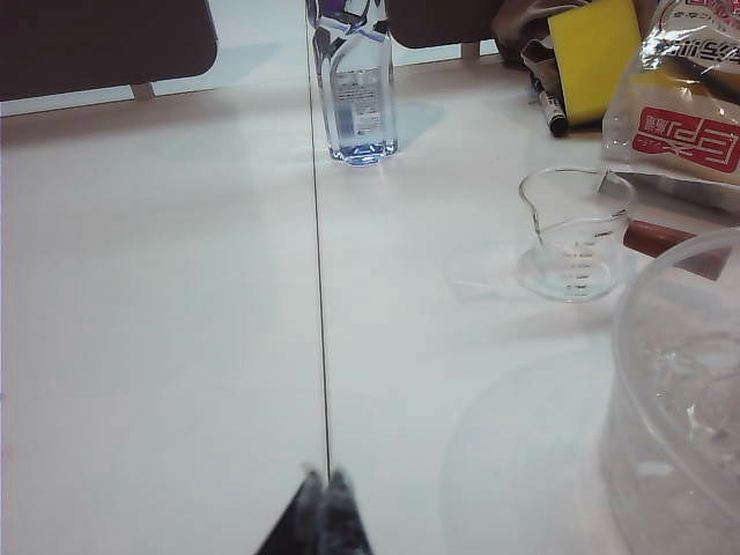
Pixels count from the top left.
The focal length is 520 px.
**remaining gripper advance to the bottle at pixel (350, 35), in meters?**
Around 0.365 m.

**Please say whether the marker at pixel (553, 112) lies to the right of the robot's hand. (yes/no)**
Yes.

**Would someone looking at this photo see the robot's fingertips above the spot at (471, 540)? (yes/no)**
Yes.

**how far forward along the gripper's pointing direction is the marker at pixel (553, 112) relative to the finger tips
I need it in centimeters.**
Around 41.6 cm.

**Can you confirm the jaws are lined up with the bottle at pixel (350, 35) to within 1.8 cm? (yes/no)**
No.

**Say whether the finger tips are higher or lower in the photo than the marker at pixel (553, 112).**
Lower.

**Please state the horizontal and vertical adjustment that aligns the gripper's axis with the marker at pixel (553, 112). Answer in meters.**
0.157 m to the right, then 0.040 m down.

